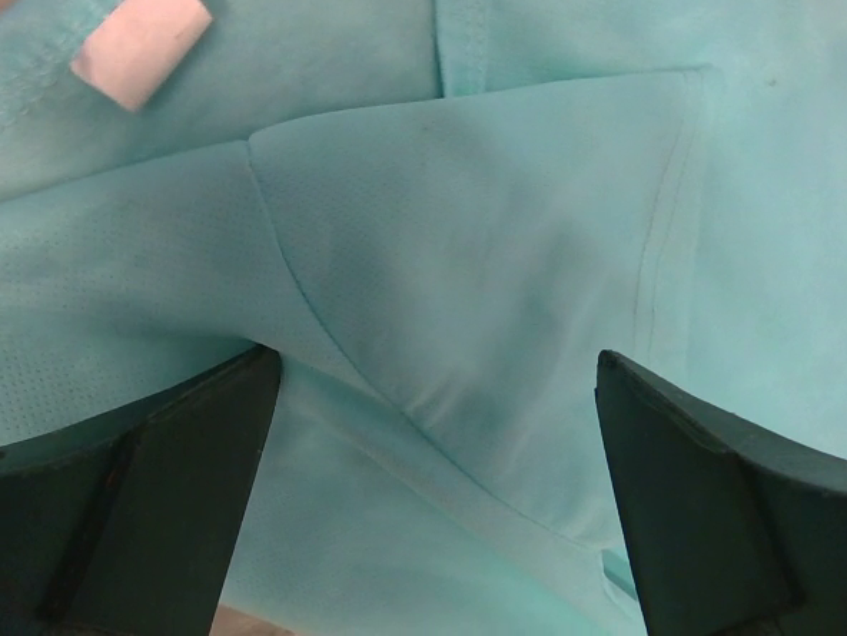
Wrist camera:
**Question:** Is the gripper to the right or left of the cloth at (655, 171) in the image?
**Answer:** Left.

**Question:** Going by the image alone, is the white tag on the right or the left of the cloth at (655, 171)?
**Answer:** Left.

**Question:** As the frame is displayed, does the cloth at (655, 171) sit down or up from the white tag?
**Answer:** Down.

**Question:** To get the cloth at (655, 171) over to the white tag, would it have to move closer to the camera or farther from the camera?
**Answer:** Closer.

